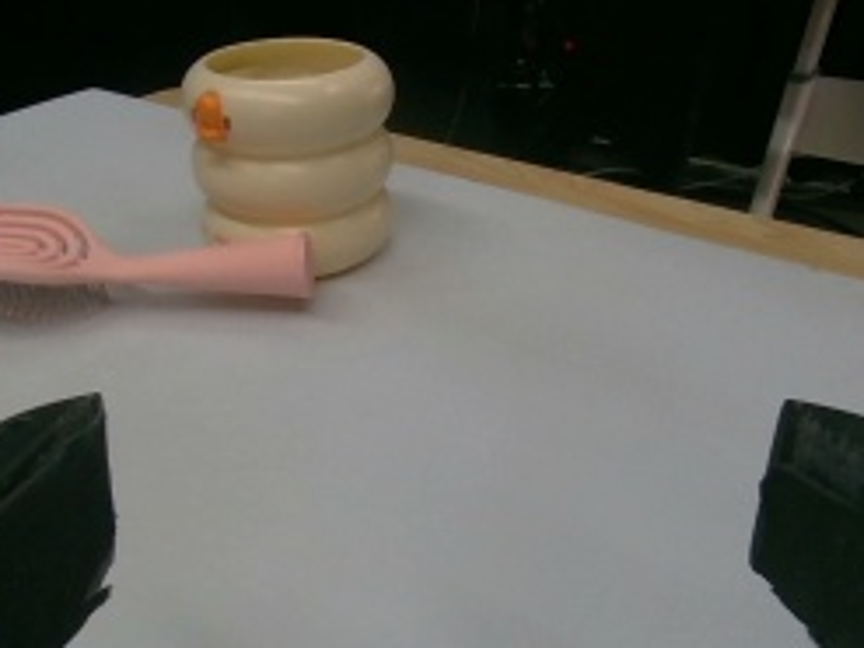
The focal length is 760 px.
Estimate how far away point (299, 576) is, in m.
0.238
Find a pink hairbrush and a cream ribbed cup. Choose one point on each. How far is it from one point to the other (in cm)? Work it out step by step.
Pink hairbrush: pixel (50, 253), depth ≈ 36.1 cm
Cream ribbed cup: pixel (292, 145), depth ≈ 33.9 cm
Gap across the image ≈ 12.5 cm
Depth gap = 36.1 - 33.9 = 2.2 cm
Total distance = sqrt(gap across the image^2 + depth gap^2) = sqrt(12.5^2 + 2.2^2) = 12.7 cm
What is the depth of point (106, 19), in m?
1.350
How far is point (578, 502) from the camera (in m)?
0.259
